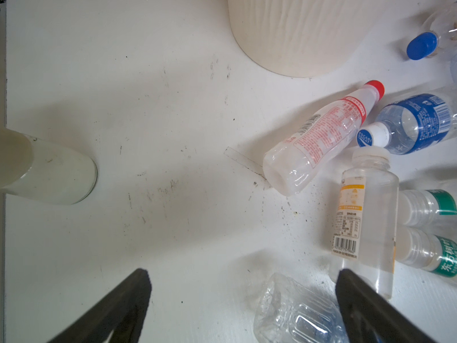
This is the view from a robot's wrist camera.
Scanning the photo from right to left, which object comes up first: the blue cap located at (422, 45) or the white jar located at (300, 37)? the blue cap
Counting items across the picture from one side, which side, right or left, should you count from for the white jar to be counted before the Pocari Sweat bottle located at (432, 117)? left
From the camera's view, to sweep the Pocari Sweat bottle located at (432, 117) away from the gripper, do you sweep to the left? no
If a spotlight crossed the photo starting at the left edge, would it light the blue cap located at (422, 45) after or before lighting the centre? after
